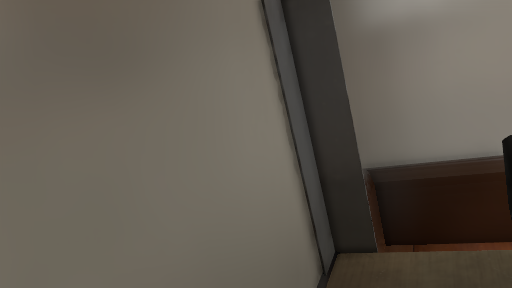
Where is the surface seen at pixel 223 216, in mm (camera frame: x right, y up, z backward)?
(-16, -36, -227)

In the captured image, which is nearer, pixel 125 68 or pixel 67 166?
pixel 67 166

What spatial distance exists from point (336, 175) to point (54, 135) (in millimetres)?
263

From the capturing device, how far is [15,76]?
0.419 feet

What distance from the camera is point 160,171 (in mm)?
184

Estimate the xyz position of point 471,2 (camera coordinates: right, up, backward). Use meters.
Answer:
(0.219, 0.144, -0.461)

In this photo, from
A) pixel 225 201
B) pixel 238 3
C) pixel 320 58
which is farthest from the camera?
pixel 320 58

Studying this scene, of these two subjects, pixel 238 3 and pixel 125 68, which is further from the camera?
pixel 238 3

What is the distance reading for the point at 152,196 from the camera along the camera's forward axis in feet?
0.58

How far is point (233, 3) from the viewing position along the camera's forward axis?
0.27 meters

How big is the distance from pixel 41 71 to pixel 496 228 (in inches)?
20.42

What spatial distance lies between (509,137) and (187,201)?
0.16 m

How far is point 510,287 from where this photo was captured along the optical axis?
0.29 metres

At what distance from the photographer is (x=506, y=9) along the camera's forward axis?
1.486ft

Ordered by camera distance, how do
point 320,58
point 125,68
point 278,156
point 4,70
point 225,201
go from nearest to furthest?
point 4,70 → point 125,68 → point 225,201 → point 278,156 → point 320,58

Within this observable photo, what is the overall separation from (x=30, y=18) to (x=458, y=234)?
20.44 inches

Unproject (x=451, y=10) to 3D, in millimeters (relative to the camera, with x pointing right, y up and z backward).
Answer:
(203, 138, -470)

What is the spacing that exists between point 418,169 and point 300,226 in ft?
0.83

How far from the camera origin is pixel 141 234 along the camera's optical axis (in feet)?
0.55

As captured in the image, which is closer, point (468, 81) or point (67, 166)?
point (67, 166)

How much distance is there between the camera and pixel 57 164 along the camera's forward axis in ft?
0.45

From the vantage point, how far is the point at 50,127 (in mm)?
137

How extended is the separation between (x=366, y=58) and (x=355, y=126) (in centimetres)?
8.2
